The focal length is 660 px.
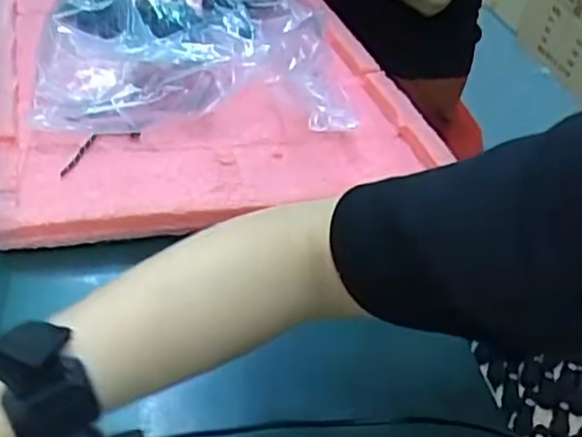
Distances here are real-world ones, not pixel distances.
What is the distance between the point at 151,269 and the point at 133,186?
0.232 meters

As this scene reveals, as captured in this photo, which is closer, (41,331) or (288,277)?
(41,331)

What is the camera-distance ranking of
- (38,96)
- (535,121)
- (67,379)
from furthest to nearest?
1. (535,121)
2. (38,96)
3. (67,379)

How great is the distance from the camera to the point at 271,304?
31.2 centimetres

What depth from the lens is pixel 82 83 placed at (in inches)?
25.48

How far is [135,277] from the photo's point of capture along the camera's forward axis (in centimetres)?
29.2

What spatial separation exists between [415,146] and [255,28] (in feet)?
0.825

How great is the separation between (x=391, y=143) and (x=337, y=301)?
325 mm

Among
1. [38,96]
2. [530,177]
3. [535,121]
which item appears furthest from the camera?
[535,121]

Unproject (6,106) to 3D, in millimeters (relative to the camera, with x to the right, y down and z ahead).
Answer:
(-249, -98, 566)

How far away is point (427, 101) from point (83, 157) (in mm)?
657

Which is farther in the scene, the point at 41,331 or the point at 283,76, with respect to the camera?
the point at 283,76

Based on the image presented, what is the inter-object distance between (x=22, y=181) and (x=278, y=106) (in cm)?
24.9

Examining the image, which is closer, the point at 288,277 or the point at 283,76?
the point at 288,277

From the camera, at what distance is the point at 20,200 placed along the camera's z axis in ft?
1.575

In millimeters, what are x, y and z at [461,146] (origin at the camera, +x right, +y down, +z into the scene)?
(270, -113, 1129)

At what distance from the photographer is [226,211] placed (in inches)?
19.36

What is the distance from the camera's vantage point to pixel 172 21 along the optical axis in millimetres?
715

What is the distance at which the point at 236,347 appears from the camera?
1.033ft

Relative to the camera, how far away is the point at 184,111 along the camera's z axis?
580 millimetres

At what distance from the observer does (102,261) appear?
47.7 centimetres

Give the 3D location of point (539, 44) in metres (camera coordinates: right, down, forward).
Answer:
(0.822, -0.574, 2.411)

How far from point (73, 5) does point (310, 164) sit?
1.072 feet
